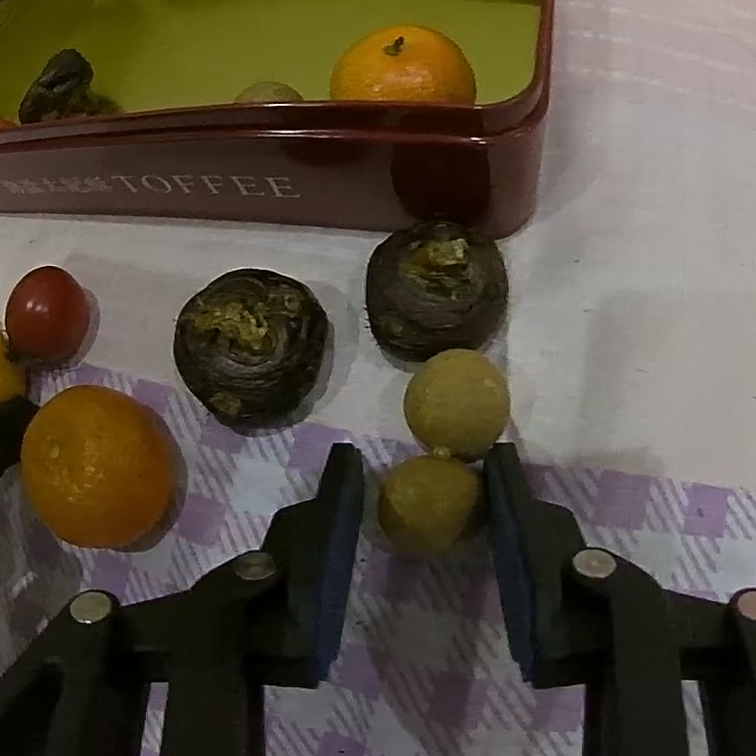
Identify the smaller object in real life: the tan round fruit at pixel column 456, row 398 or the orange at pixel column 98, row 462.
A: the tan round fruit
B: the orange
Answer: A
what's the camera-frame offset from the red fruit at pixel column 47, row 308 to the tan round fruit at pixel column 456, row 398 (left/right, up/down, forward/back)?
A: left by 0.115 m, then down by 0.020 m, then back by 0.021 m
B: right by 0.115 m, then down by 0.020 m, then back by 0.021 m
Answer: B
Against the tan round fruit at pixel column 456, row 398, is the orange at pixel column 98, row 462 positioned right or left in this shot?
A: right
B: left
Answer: B
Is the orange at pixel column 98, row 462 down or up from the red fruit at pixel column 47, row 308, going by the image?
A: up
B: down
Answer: B
